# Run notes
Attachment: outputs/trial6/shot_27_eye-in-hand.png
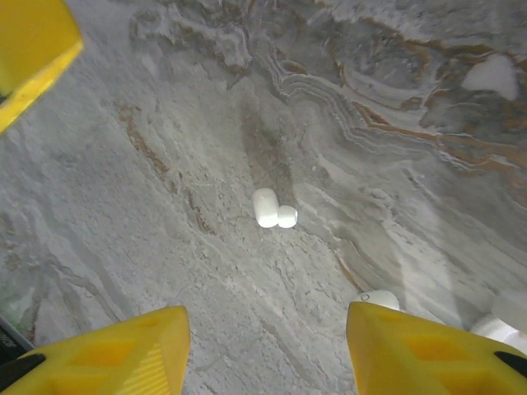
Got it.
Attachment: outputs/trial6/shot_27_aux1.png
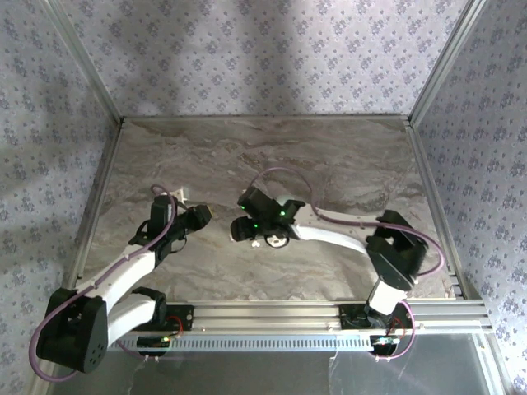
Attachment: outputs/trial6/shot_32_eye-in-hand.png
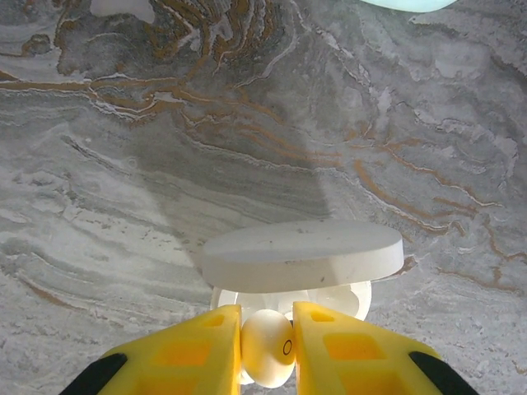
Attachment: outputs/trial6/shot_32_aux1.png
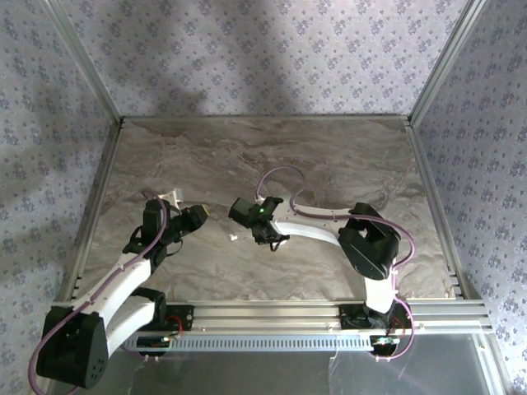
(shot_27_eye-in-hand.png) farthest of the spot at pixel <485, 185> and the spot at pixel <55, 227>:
The spot at pixel <55, 227>.
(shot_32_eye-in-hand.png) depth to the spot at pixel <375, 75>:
12.8cm.
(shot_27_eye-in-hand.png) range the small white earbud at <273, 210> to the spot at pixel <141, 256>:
11.1cm.
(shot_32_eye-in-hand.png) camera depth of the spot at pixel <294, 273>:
7.9cm.
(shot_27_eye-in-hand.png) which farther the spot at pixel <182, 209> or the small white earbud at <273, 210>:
The spot at pixel <182, 209>.
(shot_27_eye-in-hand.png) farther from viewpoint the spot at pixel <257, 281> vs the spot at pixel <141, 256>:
The spot at pixel <141, 256>.
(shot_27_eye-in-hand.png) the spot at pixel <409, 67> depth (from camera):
15.5cm.
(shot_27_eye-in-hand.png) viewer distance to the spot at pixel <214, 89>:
19.9cm.
